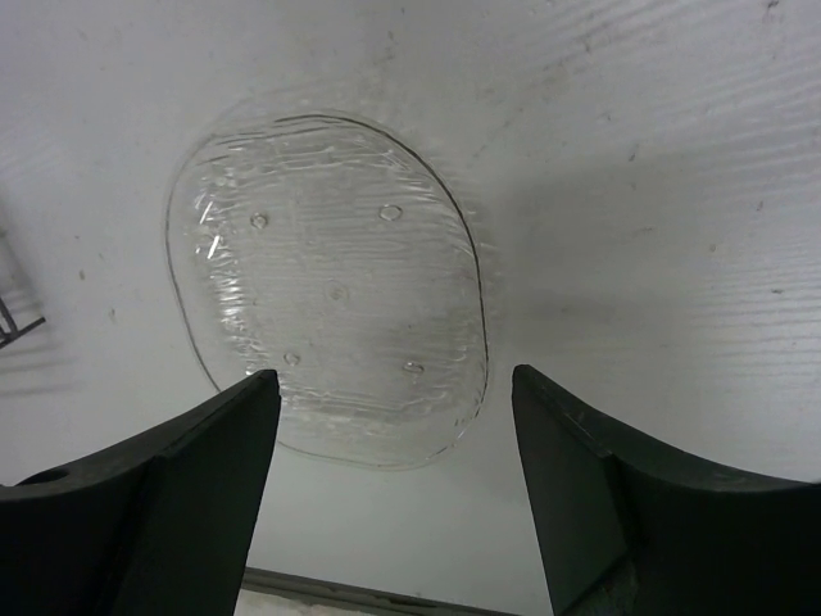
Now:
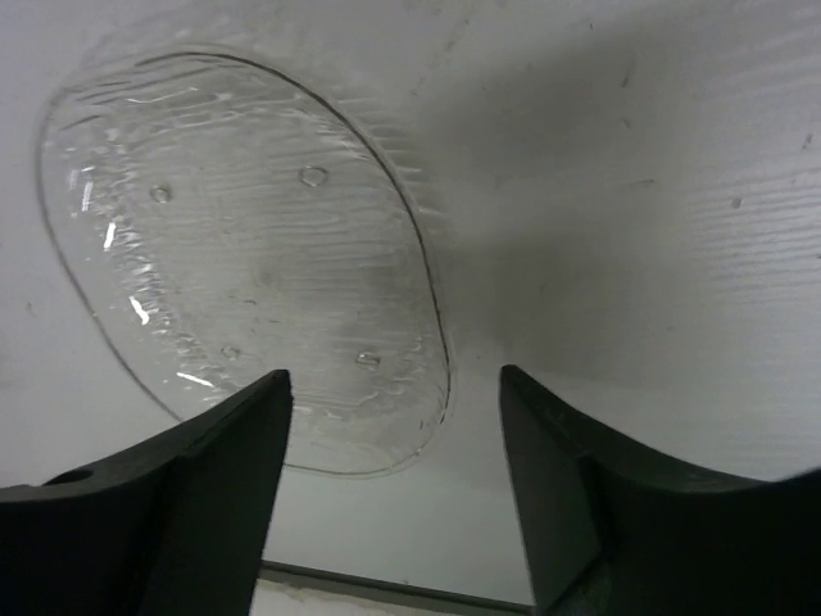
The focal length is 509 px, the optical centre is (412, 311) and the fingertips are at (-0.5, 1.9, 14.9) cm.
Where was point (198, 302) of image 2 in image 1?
[271, 312]
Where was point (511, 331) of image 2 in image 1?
[539, 347]
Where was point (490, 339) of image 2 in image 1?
[521, 353]
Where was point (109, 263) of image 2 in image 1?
[205, 275]
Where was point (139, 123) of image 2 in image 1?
[254, 165]
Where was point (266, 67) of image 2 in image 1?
[373, 127]
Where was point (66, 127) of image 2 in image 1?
[194, 164]
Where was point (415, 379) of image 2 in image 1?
[454, 386]
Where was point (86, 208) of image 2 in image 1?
[196, 228]
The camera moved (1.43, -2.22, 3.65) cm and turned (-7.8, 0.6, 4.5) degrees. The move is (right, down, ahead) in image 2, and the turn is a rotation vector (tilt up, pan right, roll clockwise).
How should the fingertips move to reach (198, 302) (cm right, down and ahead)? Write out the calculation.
Same point in image 1: (271, 312)
Lens distortion: small
Corrected for the turn = (271, 312) rotated by (7.8, -0.6, -4.5) degrees = (262, 254)
Parallax in x = 262 − 198 = 64 px
Pixels from centre = 262 − 412 = -150 px
Depth = (focal length × move right − pixels from centre × move ahead) ÷ parallax = (509 × 1.43 − (-150) × 3.65) ÷ 64 = (727.87 − (-547.5)) ÷ 64 = 1275.37 ÷ 64 = 19.9 cm
Right of the camera = (x − centre x) × depth ÷ focal length = (198 − 412) × 19.9 ÷ 509 = -8.4 cm
Down from the camera = (y − centre y) × depth ÷ focal length = (302 − 311) × 19.9 ÷ 509 = -0.4 cm
Offset = (right, down, depth) − fingertips = (-8.4, -0.4, 19.9) − (-0.5, 1.9, 14.9) = (-7.9, -2.3, 5.0) cm
If I closed now, would that point be between the fingertips? no
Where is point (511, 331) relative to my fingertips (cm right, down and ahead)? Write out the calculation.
Same point in image 1: (539, 347)
Lens distortion: small
Corrected for the turn = (539, 347) rotated by (7.8, -0.6, -4.5) degrees = (533, 268)
Parallax in y = 268 − 331 = -63 px
Pixels from centre = 268 − 311 = -43 px
Depth = (focal length × move down − pixels from centre × move ahead) ÷ parallax = (509 × (-2.22) − (-43) × 3.65) ÷ (-63) = (-1129.98 − (-156.95)) ÷ (-63) = -973.03 ÷ (-63) = 15.4 cm
Right of the camera = (x − centre x) × depth ÷ focal length = (511 − 412) × 15.4 ÷ 509 = 3.0 cm
Down from the camera = (y − centre y) × depth ÷ focal length = (331 − 311) × 15.4 ÷ 509 = 0.6 cm
Offset = (right, down, depth) − fingertips = (3.0, 0.6, 15.4) − (-0.5, 1.9, 14.9) = (3.5, -1.3, 0.5) cm
If I closed now, would that point be between the fingertips? maybe
